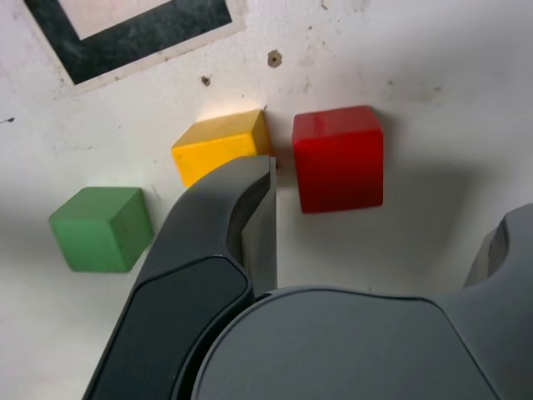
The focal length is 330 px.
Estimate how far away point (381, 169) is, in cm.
15.1
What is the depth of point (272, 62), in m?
0.168
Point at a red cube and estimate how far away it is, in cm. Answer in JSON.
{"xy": [337, 143], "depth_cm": 14.7}
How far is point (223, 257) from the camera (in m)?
0.076
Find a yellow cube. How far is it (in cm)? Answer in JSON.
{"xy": [213, 142], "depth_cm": 15.4}
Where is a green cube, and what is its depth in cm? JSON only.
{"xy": [102, 231], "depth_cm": 18.7}
